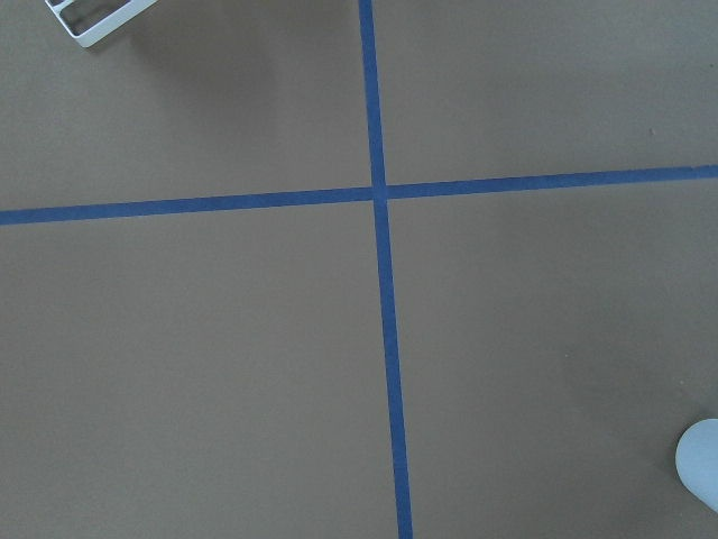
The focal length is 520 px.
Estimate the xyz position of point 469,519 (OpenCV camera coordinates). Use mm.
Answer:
(77, 173, 366)

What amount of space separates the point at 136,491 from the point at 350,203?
25.0cm

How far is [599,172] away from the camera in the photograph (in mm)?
382

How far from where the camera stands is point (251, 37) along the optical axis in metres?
0.381

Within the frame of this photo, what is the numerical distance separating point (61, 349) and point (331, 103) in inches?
10.20

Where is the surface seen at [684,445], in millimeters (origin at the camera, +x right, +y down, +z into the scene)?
(219, 116, 350)

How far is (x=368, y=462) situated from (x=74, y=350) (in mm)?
220

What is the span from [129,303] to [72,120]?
5.45 inches

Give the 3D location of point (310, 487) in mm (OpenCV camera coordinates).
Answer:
(-35, 150, 364)

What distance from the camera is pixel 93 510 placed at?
36.0cm

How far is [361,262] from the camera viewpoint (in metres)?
0.374

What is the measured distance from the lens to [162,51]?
1.243 ft

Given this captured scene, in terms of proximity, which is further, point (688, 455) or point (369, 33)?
point (369, 33)

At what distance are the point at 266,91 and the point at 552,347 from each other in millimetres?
277

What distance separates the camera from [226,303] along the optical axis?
1.213 ft

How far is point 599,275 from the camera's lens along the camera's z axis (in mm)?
378

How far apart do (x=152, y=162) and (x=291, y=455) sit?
230 mm

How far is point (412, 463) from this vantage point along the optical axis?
36.7 centimetres

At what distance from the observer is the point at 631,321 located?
1.234 feet

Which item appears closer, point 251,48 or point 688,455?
point 688,455
